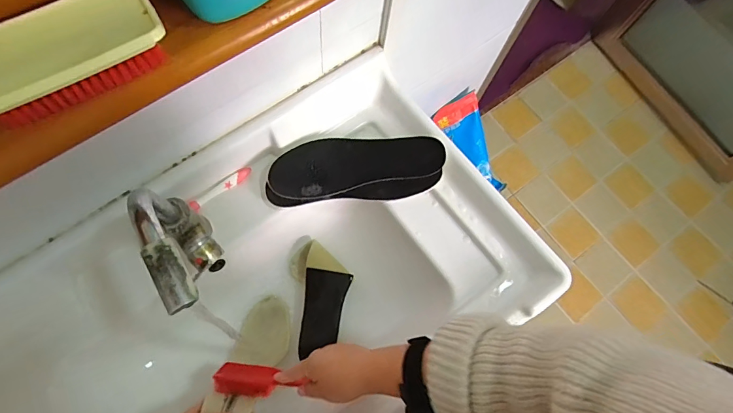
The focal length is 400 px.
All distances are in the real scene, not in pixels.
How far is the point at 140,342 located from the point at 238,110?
39.5cm

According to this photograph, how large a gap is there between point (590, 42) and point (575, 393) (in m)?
1.929

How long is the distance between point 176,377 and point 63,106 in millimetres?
503

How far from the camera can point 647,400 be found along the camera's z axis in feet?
0.892

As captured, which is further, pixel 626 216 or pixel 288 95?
pixel 626 216

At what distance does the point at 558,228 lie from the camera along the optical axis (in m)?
1.639

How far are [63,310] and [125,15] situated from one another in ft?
1.596

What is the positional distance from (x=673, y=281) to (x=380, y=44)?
5.041ft

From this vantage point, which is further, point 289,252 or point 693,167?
point 693,167

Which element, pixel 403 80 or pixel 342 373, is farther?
pixel 403 80

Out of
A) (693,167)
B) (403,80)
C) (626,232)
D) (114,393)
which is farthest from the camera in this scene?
(693,167)

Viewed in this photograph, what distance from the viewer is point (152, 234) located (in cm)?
37.0

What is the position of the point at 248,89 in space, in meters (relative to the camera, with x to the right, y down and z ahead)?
(-0.170, -0.167, 0.560)

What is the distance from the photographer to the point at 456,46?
110.0 centimetres

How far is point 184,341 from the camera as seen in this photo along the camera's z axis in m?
0.654

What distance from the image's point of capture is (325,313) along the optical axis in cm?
70.4

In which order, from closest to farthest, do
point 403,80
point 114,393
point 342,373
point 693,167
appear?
1. point 342,373
2. point 114,393
3. point 403,80
4. point 693,167

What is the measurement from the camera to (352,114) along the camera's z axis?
69.1 centimetres

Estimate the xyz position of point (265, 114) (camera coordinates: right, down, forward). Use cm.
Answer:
(-15.8, -14.2, 60.9)

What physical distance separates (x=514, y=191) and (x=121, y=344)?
4.736 ft

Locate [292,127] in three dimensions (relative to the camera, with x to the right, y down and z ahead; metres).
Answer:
(-0.122, -0.128, 0.645)

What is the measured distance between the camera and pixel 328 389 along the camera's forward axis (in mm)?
474

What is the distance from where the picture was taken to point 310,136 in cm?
67.2
